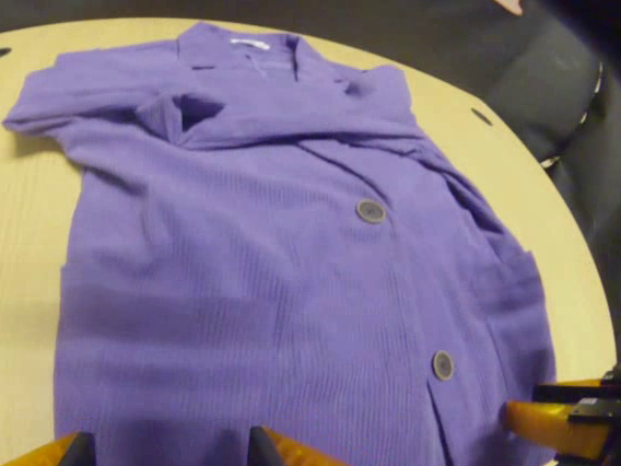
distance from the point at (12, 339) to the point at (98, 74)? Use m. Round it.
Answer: ~0.28 m.
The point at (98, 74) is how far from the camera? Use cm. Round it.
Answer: ~26 cm.
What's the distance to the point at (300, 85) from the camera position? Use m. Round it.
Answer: ~0.38 m.
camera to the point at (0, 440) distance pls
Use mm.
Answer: ~90 mm.
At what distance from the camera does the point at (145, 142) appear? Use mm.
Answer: ~230 mm.
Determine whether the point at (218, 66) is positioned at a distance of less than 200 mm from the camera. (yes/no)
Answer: No.
